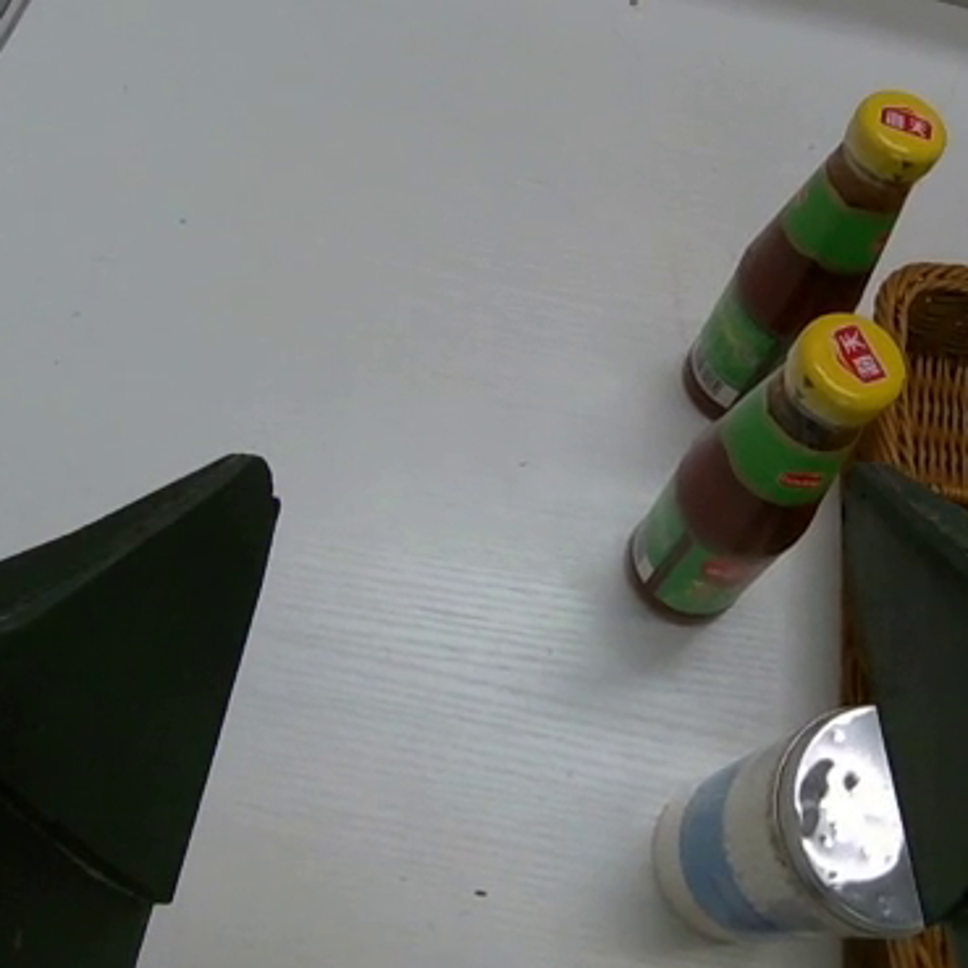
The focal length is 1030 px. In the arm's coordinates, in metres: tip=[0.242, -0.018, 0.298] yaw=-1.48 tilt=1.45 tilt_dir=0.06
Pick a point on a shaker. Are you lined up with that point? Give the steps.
Shaker: at (806, 830)
Where the gripper would land if it went straight down: (408, 806)
Error right in the image ≈ 0.097 m
Error up in the image ≈ -0.024 m
Image right, in the arm's axes = (cos(yaw), sin(yaw)) = (cos(-1.48), sin(-1.48)) = (0.091, -0.996)
Image up, in the arm's axes = (-sin(yaw), cos(yaw)) = (0.996, 0.091)
Move = error right × image right + error up × image up = 0.097 × (0.091, -0.996) + (-0.024) × (0.996, 0.091) = (-0.015, -0.099) m
Goal = tip + move = (0.242, -0.018) + (-0.015, -0.099) = (0.227, -0.117) m
Distance to move = √((-0.015)² + (-0.099)²) = 0.100 m
Lined up (within 0.02 m)? 0.100 ≥ 0.02, so no
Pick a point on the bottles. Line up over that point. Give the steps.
Bottles: at (754, 476)
Where the gripper would land if it went straight down: (408, 806)
Error right in the image ≈ 0.095 m
Error up in the image ≈ 0.086 m
Image right, in the arm's axes = (cos(yaw), sin(yaw)) = (cos(-1.48), sin(-1.48)) = (0.091, -0.996)
Image up, in the arm's axes = (-sin(yaw), cos(yaw)) = (0.996, 0.091)
Move = error right × image right + error up × image up = 0.095 × (0.091, -0.996) + 0.086 × (0.996, 0.091) = (0.094, -0.087) m
Goal = tip + move = (0.242, -0.018) + (0.094, -0.087) = (0.336, -0.105) m
Distance to move = √(0.094² + (-0.087)²) = 0.128 m
Lined up before the move (within 0.02 m)? 0.128 ≥ 0.02, so no
